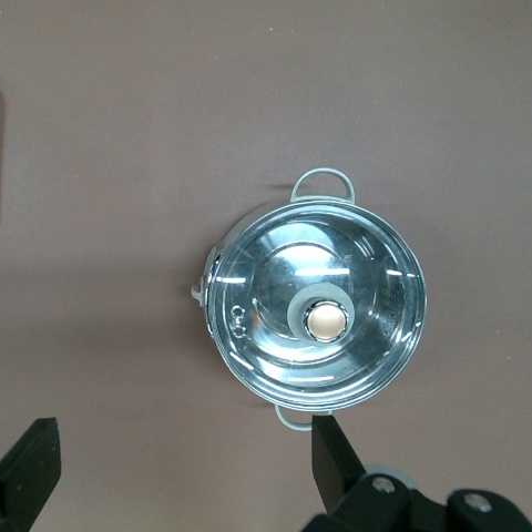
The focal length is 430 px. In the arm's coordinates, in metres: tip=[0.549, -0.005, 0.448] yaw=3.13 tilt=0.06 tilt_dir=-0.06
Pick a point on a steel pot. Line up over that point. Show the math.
Steel pot: pixel (311, 290)
Where the gripper would land: (218, 286)
Offset right in the picture ≈ 0.098 m
Offset up in the picture ≈ 0.003 m
Picture right, in the arm's axes = (cos(yaw), sin(yaw)) = (cos(3.13), sin(3.13)) = (-1.000, 0.012)
Picture up, in the arm's axes = (-sin(yaw), cos(yaw)) = (-0.012, -1.000)
Move = offset right · picture right + offset up · picture up = 0.098 · (-1.000, 0.012) + 0.003 · (-0.012, -1.000) = (-0.098, -0.002) m
Target = tip + move = (0.549, -0.005) + (-0.098, -0.002) = (0.451, -0.007) m
Length of the move = √((-0.098)² + (-0.002)²) = 0.098 m
Lined up before the move (within 0.02 m)? 0.098 ≥ 0.02, so no
